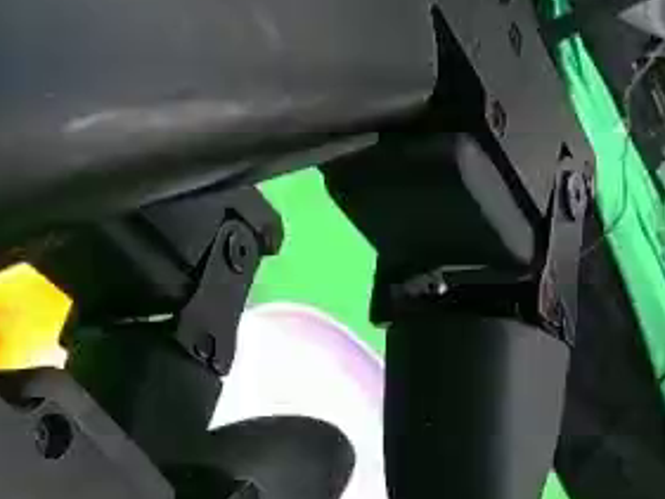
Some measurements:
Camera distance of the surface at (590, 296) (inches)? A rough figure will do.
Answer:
43
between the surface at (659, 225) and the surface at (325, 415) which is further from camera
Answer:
surface at (659, 225)
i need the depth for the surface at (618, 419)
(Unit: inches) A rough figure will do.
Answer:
42
